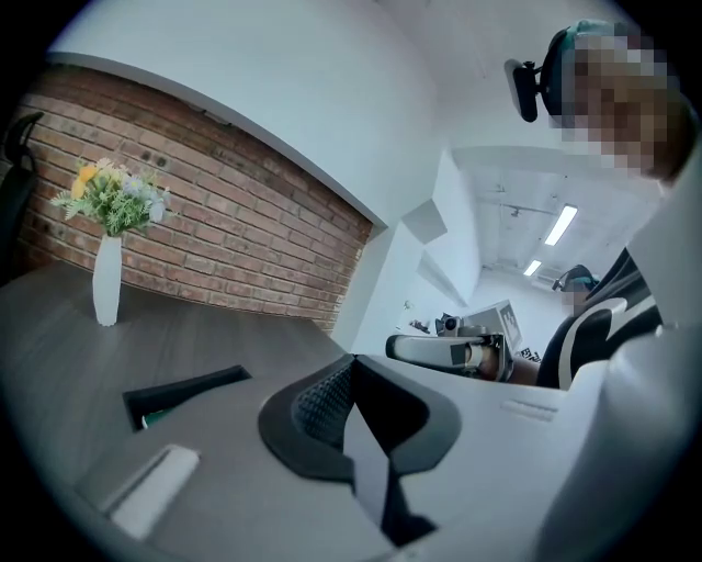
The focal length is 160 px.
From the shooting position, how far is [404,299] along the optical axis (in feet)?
3.712

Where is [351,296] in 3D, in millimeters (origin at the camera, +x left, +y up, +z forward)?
(7, -111, 993)

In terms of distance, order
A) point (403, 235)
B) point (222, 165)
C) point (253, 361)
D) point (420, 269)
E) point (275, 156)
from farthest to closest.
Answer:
point (420, 269)
point (403, 235)
point (275, 156)
point (222, 165)
point (253, 361)

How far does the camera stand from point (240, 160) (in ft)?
1.535

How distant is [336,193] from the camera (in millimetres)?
787

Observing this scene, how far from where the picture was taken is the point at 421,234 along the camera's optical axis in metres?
1.046

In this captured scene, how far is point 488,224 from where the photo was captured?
8.948 feet

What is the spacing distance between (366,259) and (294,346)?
632 mm

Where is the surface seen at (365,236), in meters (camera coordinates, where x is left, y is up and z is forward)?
(-0.082, 0.264, 1.015)

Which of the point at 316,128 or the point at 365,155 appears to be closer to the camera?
the point at 316,128

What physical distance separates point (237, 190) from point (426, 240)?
3.759 feet

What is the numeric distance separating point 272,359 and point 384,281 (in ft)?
2.269

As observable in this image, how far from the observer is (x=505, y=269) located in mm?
3841

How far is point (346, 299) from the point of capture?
1018 millimetres

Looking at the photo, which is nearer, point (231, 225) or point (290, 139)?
point (290, 139)

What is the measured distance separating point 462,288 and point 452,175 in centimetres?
246.2

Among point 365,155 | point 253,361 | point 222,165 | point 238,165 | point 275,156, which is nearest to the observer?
point 253,361

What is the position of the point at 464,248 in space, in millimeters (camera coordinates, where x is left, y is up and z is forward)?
(-1696, 456, 2211)

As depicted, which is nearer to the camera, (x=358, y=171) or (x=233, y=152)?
(x=233, y=152)

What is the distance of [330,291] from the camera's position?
3.093 ft

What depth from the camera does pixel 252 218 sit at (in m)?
0.571

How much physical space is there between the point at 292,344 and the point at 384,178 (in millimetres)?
899

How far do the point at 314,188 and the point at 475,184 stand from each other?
2625 mm
